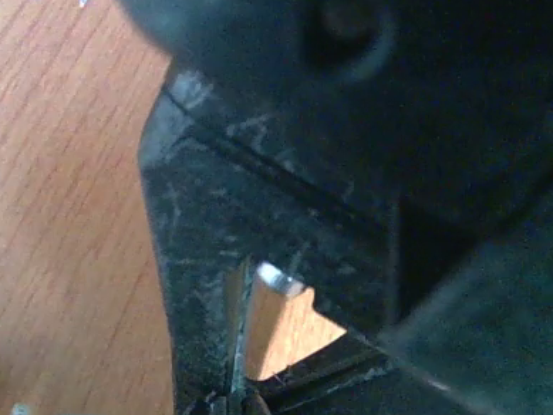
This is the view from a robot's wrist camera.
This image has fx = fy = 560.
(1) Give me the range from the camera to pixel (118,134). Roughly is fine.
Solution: 132 millimeters.
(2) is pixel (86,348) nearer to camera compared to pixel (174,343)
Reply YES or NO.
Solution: NO.
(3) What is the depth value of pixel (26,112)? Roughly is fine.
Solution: 128 millimeters.
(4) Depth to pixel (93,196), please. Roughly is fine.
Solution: 125 millimeters.
